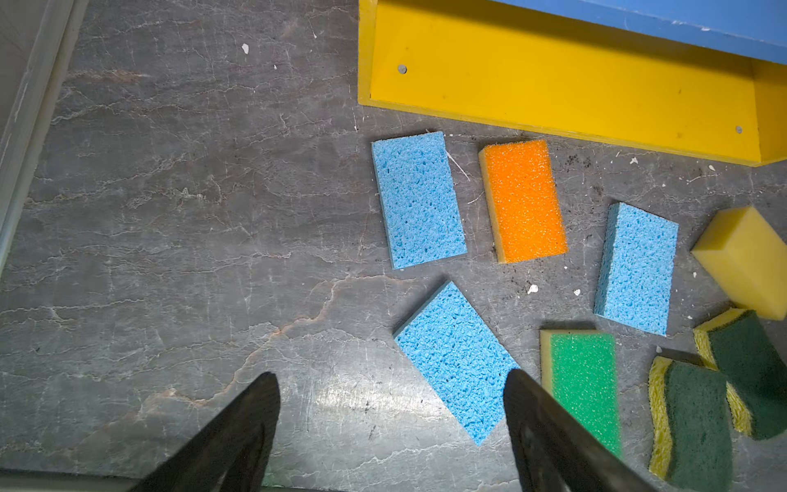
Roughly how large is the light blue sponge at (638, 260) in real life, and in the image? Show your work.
Actual size ≈ 11.9 cm
Endpoints: (629, 325), (646, 212)
Apparent size = √((646 - 629)² + (325 - 212)²) = 114 px
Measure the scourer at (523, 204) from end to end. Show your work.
Actual size ≈ 11.3 cm
Endpoints: (512, 143), (533, 258)
Apparent size = √((533 - 512)² + (258 - 143)²) = 117 px
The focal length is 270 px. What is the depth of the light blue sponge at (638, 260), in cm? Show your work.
Depth = focal length · actual size / apparent size = 270 · 11.9 / 114 = 28.2 cm
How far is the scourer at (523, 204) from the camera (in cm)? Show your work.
Depth = focal length · actual size / apparent size = 270 · 11.3 / 117 = 26.1 cm
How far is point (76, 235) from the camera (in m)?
0.242
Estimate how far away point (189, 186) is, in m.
0.260
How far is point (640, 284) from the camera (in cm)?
29.4
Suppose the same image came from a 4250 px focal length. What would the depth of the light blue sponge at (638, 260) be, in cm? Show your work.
Depth = focal length · actual size / apparent size = 4250 · 11.9 / 114 = 443.6 cm
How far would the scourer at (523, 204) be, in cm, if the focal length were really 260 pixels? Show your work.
Depth = focal length · actual size / apparent size = 260 · 11.3 / 117 = 25.1 cm
